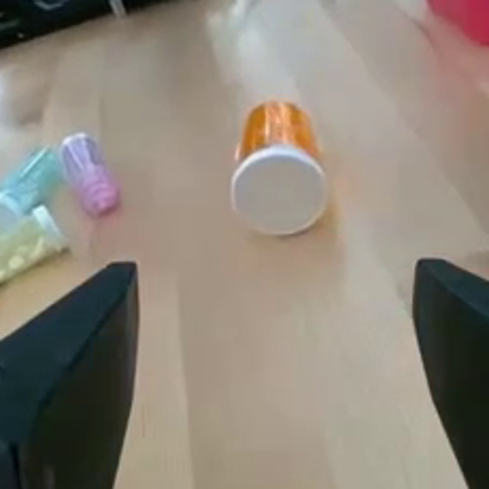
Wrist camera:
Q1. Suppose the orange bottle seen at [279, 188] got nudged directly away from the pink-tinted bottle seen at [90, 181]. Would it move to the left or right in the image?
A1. right

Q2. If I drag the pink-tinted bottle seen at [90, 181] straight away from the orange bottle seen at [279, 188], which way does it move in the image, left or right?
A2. left

